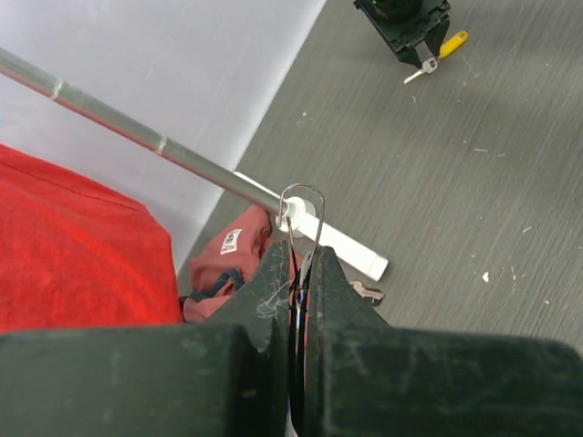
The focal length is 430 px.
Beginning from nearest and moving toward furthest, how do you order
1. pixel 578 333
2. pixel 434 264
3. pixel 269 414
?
pixel 269 414
pixel 578 333
pixel 434 264

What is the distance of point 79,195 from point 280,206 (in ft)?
0.862

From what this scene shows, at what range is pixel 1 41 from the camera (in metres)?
0.582

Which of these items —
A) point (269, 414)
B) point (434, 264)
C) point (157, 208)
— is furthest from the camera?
point (157, 208)

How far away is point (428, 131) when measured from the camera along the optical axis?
1.849ft

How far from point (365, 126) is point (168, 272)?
0.348 metres

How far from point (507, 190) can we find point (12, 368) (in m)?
0.507

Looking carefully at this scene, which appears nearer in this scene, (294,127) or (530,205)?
(530,205)

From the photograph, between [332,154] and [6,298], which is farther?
[332,154]

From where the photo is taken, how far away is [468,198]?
495mm

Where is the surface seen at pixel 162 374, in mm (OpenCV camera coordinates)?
(-10, 12, 34)

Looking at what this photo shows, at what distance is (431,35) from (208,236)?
20.25 inches

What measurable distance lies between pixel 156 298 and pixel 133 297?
0.096ft

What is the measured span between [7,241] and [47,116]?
266mm

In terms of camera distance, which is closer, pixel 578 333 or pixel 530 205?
pixel 578 333

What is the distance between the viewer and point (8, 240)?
0.454 meters

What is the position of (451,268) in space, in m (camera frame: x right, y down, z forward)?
(0.180, 0.056, 0.482)

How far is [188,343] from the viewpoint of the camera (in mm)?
35

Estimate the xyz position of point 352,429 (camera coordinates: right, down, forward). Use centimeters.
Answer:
(0.4, 1.5, 3.2)

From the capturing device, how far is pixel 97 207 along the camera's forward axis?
0.564 metres

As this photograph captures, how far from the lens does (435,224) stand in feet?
1.682

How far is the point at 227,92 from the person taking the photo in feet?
2.591

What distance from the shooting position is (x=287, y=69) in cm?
82.3
